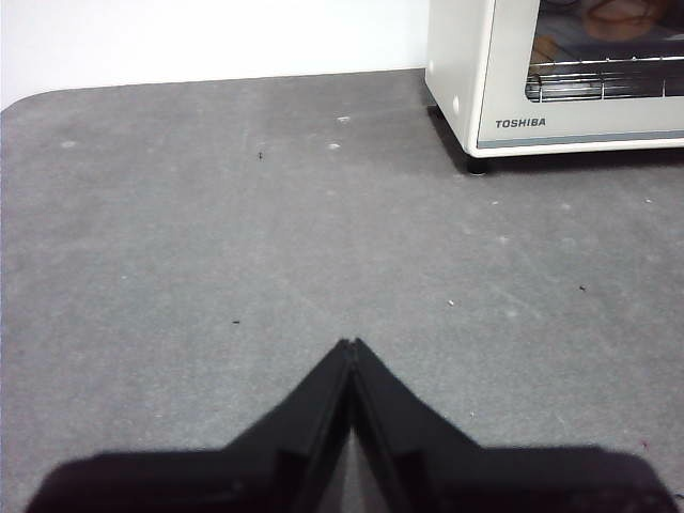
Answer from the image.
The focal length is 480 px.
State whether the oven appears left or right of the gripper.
Right.

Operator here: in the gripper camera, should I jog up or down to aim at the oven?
Up.

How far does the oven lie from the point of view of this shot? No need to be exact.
37 centimeters.

